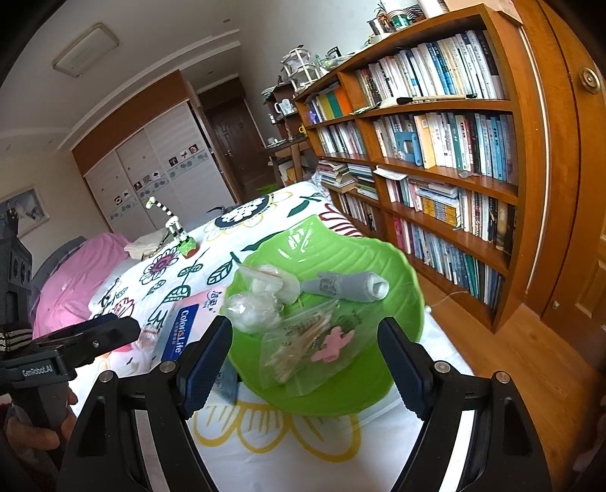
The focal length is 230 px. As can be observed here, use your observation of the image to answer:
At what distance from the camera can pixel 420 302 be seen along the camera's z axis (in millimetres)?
147

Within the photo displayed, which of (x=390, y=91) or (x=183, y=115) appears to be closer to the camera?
(x=390, y=91)

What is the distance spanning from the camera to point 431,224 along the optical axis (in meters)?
0.901

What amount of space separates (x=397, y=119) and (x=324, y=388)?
39.89 inches

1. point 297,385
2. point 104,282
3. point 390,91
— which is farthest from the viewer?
point 104,282

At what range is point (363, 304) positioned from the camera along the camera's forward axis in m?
0.208

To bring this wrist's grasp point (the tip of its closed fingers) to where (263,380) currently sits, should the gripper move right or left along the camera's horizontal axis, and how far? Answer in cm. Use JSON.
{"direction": "left", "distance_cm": 3.0}

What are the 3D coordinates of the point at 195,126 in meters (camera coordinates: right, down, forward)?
(-1.668, -2.014, 2.920)

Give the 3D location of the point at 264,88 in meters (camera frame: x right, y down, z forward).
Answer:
(-0.574, -2.475, 2.751)

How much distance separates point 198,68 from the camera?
2692 millimetres

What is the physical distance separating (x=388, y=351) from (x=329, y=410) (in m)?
0.054

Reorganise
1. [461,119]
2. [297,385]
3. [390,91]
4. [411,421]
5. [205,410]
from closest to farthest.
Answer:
[411,421], [297,385], [205,410], [461,119], [390,91]

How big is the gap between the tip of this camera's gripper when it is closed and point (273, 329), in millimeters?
69

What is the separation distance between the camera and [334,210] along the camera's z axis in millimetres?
404

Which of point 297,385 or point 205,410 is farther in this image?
point 205,410

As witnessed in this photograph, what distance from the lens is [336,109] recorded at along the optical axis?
124.1 centimetres

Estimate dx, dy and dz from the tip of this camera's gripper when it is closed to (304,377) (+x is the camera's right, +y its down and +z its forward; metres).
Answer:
(0.000, 0.054, 0.028)

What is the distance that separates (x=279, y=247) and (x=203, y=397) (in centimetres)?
22.6

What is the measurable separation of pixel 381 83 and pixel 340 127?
58.5 cm

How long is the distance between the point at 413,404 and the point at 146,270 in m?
0.672

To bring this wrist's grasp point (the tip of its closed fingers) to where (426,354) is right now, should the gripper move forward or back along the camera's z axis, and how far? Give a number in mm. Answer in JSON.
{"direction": "back", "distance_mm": 52}

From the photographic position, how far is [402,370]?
7.8 cm

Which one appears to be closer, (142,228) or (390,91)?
(390,91)

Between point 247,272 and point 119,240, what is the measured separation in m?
2.826

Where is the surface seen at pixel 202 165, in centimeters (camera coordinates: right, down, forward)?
(-159.1, -142.6, 322.0)

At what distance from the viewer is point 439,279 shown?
39.97 inches

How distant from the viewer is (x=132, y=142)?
8.683 feet
